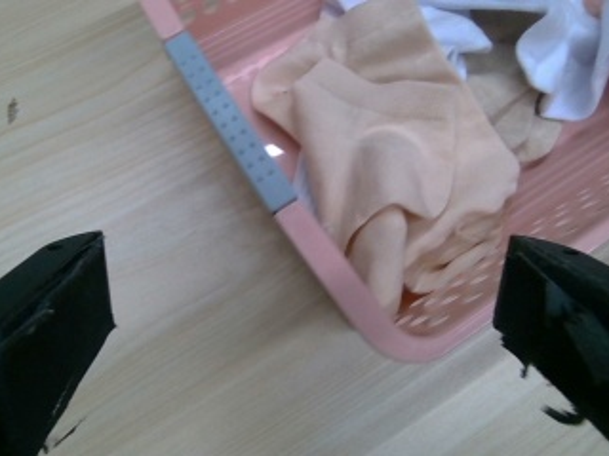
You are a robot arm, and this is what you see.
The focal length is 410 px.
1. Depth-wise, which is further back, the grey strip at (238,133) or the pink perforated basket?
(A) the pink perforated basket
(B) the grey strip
A
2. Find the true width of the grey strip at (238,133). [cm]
1.1 centimeters
